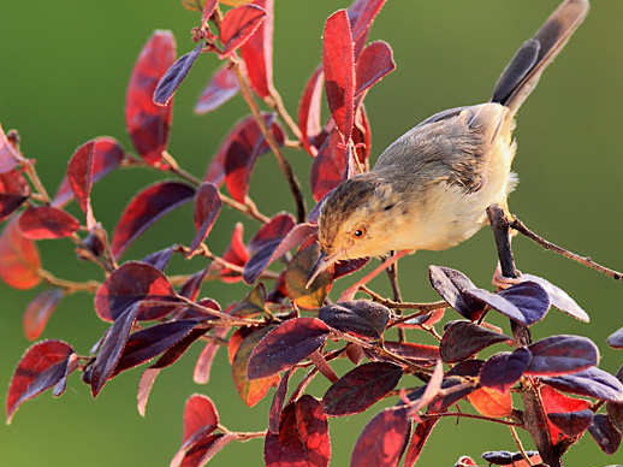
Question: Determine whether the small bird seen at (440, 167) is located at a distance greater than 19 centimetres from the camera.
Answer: yes

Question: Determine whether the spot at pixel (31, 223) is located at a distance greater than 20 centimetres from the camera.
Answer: yes

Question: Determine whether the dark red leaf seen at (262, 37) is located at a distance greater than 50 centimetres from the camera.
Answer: no

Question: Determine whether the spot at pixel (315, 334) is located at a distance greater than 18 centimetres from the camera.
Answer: yes

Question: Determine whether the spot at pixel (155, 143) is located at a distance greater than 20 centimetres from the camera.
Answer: yes

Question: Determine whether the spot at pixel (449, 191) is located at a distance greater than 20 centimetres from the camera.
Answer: yes

